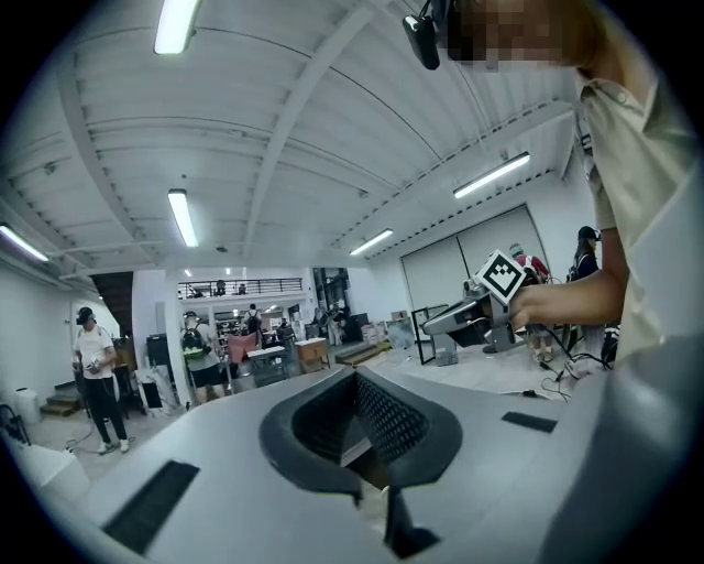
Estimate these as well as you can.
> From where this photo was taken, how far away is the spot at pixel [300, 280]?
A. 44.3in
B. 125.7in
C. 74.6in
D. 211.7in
D
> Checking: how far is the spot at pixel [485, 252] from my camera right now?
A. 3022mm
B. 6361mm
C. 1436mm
A
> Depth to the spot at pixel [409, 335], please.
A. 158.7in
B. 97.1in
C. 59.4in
A
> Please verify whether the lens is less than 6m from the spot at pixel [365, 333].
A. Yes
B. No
A
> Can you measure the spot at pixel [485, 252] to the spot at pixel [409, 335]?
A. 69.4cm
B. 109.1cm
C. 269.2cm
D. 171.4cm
C
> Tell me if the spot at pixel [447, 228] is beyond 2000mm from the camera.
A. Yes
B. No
A
